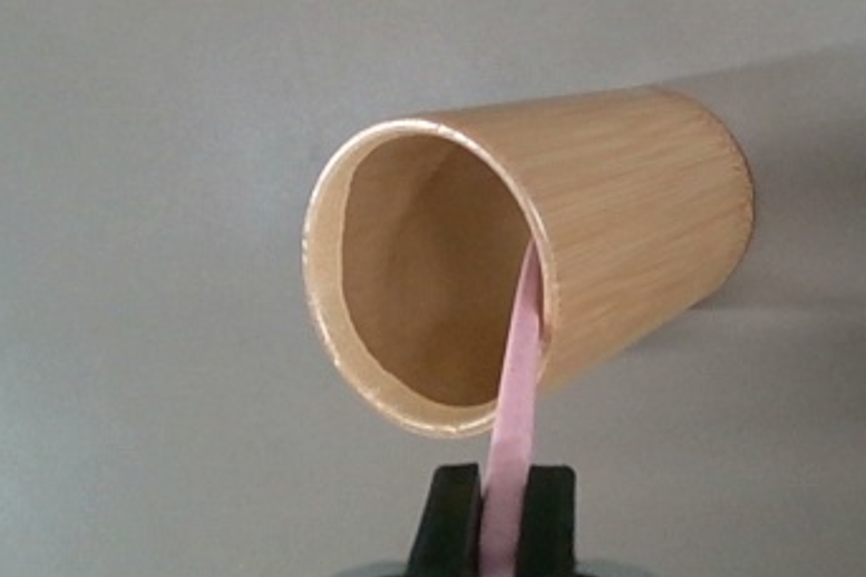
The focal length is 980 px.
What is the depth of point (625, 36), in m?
0.34
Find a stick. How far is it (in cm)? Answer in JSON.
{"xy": [517, 374], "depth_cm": 18.0}
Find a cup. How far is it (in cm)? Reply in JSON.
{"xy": [625, 222], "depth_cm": 25.3}
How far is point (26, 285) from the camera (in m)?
0.56
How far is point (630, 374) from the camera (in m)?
0.36
